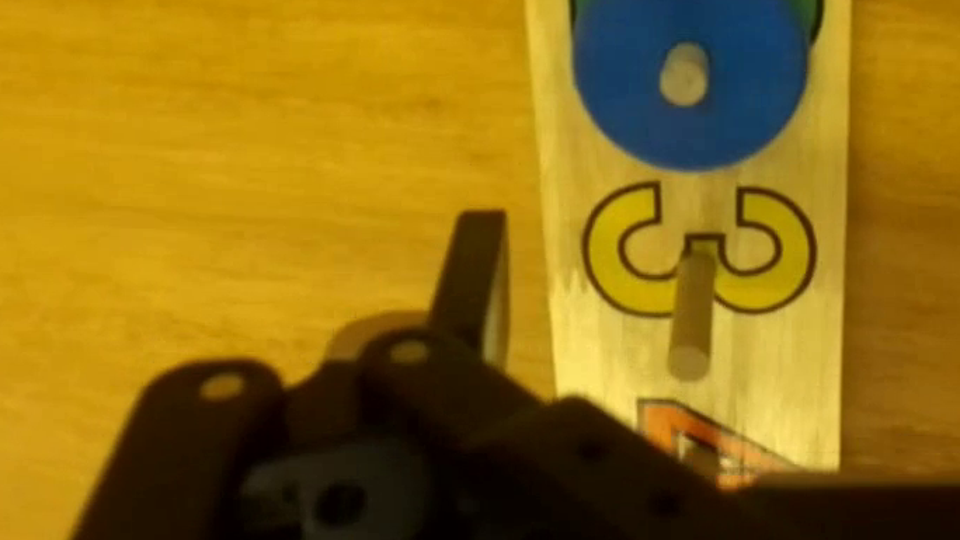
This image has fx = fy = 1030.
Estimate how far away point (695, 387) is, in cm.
20.3
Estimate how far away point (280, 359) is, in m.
0.21
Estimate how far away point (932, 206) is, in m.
0.19
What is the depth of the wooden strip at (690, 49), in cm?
18.0
